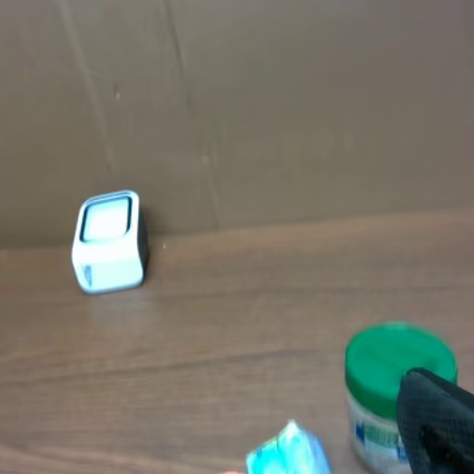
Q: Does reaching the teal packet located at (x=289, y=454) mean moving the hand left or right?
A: right
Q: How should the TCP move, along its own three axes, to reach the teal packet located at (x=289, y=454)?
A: right by 2.6 in / down by 7.0 in / forward by 4.9 in
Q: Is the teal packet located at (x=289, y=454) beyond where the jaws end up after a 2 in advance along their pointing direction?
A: yep
